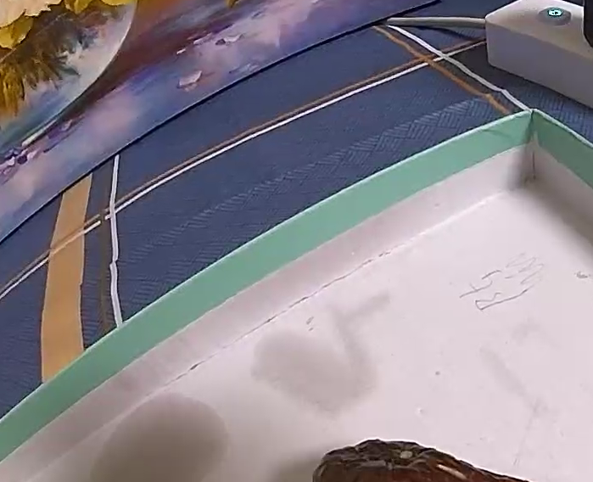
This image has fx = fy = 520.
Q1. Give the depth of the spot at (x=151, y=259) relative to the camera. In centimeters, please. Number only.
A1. 23.1

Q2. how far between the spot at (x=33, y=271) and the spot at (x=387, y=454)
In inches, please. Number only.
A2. 9.9

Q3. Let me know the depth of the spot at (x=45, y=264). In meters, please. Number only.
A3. 0.279

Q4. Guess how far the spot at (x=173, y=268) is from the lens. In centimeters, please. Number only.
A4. 21.9

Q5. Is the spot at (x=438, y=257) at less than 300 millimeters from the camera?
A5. Yep

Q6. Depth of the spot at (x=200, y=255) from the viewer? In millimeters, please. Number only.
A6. 219

